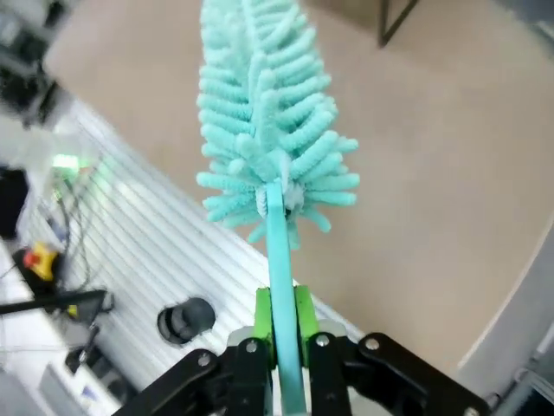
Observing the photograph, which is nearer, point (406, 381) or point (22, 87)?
point (406, 381)

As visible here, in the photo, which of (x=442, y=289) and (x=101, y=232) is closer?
(x=442, y=289)

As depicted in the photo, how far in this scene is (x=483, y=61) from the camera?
15.42 inches

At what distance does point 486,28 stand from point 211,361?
62.1 centimetres

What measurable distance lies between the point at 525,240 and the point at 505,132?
6.74 inches

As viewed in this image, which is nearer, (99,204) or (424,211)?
(424,211)

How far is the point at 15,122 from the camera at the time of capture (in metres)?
0.507

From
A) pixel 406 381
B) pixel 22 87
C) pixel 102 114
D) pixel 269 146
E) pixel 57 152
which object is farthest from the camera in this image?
pixel 22 87

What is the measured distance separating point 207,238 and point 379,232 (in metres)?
0.358

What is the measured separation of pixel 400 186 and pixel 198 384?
1.309 ft

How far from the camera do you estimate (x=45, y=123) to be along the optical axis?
1.718 metres

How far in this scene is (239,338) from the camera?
10.8 cm

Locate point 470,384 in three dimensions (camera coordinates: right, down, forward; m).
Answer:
(0.919, 0.810, 1.112)

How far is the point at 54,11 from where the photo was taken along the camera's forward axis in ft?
5.604

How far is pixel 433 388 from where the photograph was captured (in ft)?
0.244

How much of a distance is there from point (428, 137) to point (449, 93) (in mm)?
87

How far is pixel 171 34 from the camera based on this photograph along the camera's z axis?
1.721 feet

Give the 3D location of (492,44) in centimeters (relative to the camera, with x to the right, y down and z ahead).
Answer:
(37.5, -29.2, 38.7)

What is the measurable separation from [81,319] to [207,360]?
0.731 m

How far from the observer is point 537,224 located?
363 millimetres

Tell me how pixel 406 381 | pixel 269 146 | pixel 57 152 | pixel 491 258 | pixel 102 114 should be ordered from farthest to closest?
pixel 57 152, pixel 102 114, pixel 491 258, pixel 269 146, pixel 406 381

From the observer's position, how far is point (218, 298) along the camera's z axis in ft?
2.025

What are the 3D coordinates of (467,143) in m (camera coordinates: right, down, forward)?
(0.286, -0.105, 0.397)
